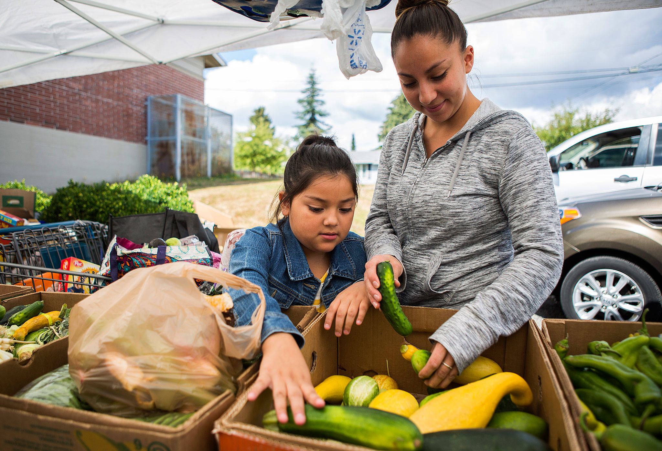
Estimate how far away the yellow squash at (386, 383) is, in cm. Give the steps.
Endpoints: (372, 377), (398, 388)
Physical size ≈ 10.8 cm
Size in the image = √((398 − 372)² + (388 − 377)²) = 28 px
Focal length ≈ 370 px
Depth = focal length × physical size / size in the image = 370 × 10.8 / 28 = 142.7 cm
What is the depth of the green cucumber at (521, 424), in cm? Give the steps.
Endpoints: (492, 417), (548, 429)
Physical size ≈ 15.7 cm
Size in the image = √((548 − 492)² + (429 − 417)²) = 57 px
Depth = focal length × physical size / size in the image = 370 × 15.7 / 57 = 101.9 cm
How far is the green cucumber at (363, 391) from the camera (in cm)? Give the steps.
Endpoints: (343, 391), (379, 391)
Physical size ≈ 12.1 cm
Size in the image = 379 − 343 = 36 px
Depth = focal length × physical size / size in the image = 370 × 12.1 / 36 = 124.4 cm
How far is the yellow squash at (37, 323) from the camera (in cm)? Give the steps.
Endpoints: (12, 336), (59, 312)
Physical size ≈ 27.3 cm
Size in the image = √((59 − 12)² + (336 − 312)²) = 53 px
Depth = focal length × physical size / size in the image = 370 × 27.3 / 53 = 190.6 cm
